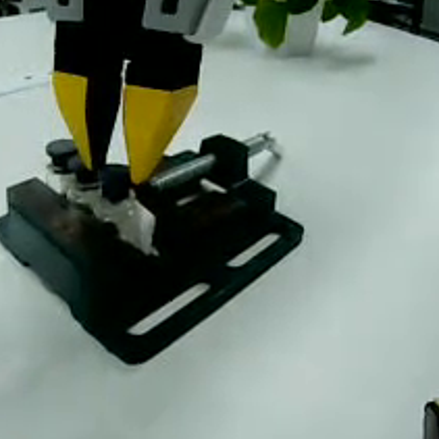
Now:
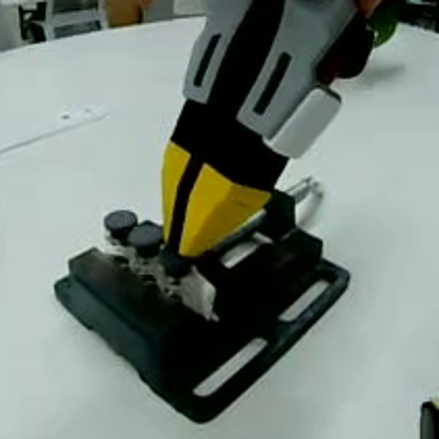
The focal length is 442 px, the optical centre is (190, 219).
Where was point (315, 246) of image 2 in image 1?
[268, 197]
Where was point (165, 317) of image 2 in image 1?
[97, 246]
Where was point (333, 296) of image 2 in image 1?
[285, 248]
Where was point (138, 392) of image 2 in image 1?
[71, 331]
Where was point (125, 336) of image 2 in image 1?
[60, 267]
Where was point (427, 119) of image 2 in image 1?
[394, 104]
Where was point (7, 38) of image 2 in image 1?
out of view
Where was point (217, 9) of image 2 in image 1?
moved
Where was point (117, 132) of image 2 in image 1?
hidden
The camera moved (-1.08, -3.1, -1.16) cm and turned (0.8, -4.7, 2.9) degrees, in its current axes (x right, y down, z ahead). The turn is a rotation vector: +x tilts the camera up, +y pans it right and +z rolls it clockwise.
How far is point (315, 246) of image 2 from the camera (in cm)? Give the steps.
Same point in image 1: (268, 197)
Lens distortion: small
Without the rotation = (268, 197) rotated by (-0.8, 4.7, -2.9) degrees = (305, 198)
Parallax in y = 198 − 246 = -48 px
Pixels from centre = 198 − 219 = -21 px
Depth = (focal length × move down − pixels from centre × move ahead) / parallax = (442 × (-3.1) − (-21) × (-1.16)) / (-48) = (-1370.2 − 24.36) / (-48) = -1394.56 / (-48) = 29.1 cm
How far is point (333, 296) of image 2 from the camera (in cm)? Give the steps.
Same point in image 1: (285, 248)
Lens distortion: too large to triangulate
Depth by eye ≈ 27.1 cm
